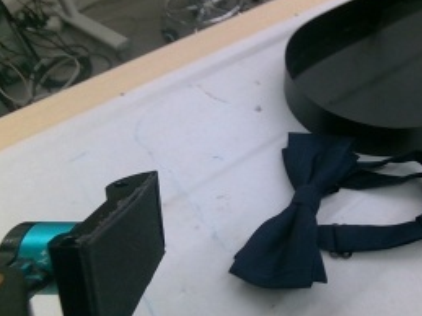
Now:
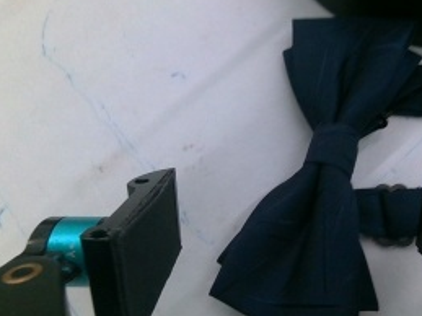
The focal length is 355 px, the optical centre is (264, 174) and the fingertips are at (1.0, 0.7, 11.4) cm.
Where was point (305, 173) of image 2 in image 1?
[289, 209]
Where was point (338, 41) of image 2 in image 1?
[312, 145]
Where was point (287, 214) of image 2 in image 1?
[277, 230]
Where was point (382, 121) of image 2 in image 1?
[336, 188]
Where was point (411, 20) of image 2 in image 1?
[352, 137]
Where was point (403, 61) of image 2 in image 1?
[348, 157]
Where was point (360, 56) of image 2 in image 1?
[324, 152]
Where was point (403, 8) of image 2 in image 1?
[347, 131]
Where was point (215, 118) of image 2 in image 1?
[238, 182]
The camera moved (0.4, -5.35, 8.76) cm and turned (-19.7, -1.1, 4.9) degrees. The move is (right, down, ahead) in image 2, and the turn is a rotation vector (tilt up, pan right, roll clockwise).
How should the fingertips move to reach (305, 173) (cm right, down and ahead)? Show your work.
Same point in image 1: (289, 209)
Lens distortion: small
Without the rotation = (289, 209) rotated by (19.7, 1.1, -4.9) degrees = (294, 82)
Shift in y = 82 - 173 = -91 px
Pixels from centre = 82 - 174 = -92 px
Depth = (focal length * move down - pixels from centre * move ahead) / shift = (355 * (-5.35) - (-92) * 8.76) / (-91) = (-1899.25 - (-805.92)) / (-91) = -1093.33 / (-91) = 12.0 cm
Right of the camera = (x - centre x) * depth / focal length = (305 - 264) * 12.0 / 355 = 1.4 cm
Down from the camera = (y - centre y) * depth / focal length = (173 - 174) * 12.0 / 355 = 0.0 cm
From the fingertips = (right, down, depth) - fingertips = (1.4, 0.0, 12.0) - (1.0, 0.7, 11.4) = (0.4, -0.7, 0.6) cm
Between the fingers? maybe
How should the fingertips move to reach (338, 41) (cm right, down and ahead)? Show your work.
Same point in image 1: (312, 145)
Lens distortion: small
Without the rotation = (312, 145) rotated by (19.7, 1.1, -4.9) degrees = (315, 8)
Shift in y = 8 - 41 = -33 px
Pixels from centre = 8 - 174 = -166 px
Depth = (focal length * move down - pixels from centre * move ahead) / shift = (355 * (-5.35) - (-166) * 8.76) / (-33) = (-1899.25 - (-1454.16)) / (-33) = -445.09 / (-33) = 13.5 cm
Right of the camera = (x - centre x) * depth / focal length = (338 - 264) * 13.5 / 355 = 2.8 cm
Down from the camera = (y - centre y) * depth / focal length = (41 - 174) * 13.5 / 355 = -5.1 cm
From the fingertips = (right, down, depth) - fingertips = (2.8, -5.1, 13.5) - (1.0, 0.7, 11.4) = (1.8, -5.8, 2.1) cm
Between the fingers? no
